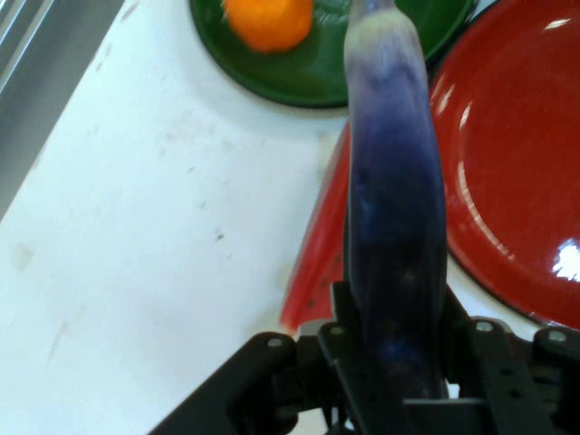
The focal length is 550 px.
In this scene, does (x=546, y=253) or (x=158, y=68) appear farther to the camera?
(x=158, y=68)

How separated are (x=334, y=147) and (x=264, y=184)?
2.52 inches

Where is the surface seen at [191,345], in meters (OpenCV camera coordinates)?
(-0.076, 0.100, 0.424)

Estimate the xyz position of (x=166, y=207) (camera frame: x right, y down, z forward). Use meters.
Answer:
(-0.101, -0.008, 0.448)

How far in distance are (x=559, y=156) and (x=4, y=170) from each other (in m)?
0.453

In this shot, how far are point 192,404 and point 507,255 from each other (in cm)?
30.0

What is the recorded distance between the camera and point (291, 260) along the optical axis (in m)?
0.415

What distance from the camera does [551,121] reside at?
1.231 feet

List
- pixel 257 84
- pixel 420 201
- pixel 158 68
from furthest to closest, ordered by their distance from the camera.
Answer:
pixel 158 68
pixel 257 84
pixel 420 201

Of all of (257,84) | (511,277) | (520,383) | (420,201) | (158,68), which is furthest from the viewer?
(158,68)

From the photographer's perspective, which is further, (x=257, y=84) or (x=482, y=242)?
(x=257, y=84)

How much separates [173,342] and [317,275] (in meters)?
0.145

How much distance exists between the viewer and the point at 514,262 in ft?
1.181

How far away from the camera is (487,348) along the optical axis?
0.121 meters

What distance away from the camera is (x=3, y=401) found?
457 millimetres

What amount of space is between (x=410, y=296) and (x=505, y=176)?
257mm

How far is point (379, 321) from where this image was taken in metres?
0.153

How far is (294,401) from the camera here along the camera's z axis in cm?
13.6

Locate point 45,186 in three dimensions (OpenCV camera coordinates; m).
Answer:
(-0.212, -0.027, 0.479)

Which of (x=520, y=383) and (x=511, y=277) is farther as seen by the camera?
(x=511, y=277)

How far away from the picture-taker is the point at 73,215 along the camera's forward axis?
46.8cm

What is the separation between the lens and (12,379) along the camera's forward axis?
1.504 feet

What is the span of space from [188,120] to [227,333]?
0.177 metres
